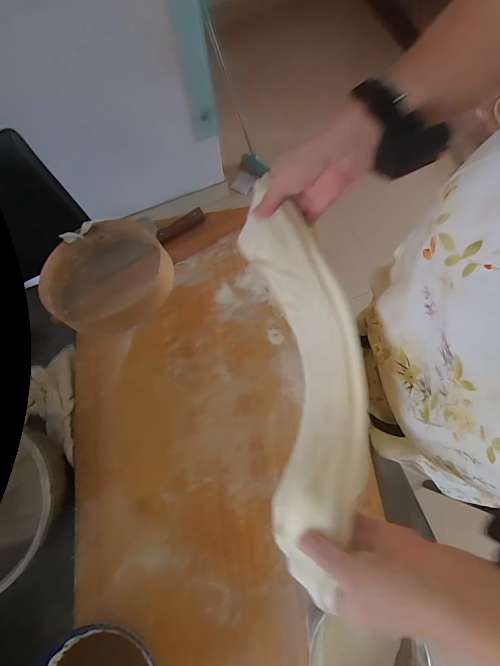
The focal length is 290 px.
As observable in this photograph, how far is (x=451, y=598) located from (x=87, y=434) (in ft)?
1.86

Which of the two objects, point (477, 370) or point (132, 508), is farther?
point (132, 508)

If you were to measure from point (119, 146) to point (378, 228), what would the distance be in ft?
3.62

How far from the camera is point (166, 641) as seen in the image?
0.46 metres

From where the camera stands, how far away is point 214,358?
583 millimetres

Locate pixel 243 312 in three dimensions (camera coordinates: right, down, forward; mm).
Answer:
(-13, -41, 600)

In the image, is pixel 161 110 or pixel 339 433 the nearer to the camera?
pixel 339 433

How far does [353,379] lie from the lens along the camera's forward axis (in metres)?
0.36

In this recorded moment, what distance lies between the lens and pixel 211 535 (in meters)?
0.50

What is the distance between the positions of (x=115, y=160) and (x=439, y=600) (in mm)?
1468

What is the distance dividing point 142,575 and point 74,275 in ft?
1.86

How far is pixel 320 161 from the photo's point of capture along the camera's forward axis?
1.026ft

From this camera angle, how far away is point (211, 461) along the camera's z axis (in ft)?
1.73

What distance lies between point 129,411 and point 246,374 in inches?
9.33

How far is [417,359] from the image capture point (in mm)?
303

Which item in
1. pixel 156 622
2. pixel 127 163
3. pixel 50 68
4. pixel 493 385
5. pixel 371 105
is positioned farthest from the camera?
pixel 127 163

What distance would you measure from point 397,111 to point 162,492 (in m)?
0.62

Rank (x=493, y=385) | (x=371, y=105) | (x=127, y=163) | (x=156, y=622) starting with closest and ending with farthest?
(x=493, y=385) → (x=371, y=105) → (x=156, y=622) → (x=127, y=163)

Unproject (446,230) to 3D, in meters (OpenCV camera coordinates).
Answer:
(0.141, -0.074, 0.210)

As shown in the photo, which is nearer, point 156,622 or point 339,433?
point 339,433

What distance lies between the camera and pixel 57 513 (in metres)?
0.47

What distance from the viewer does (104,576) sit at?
1.580ft

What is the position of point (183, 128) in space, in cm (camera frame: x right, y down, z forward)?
(-24.2, -74.4, 106.2)
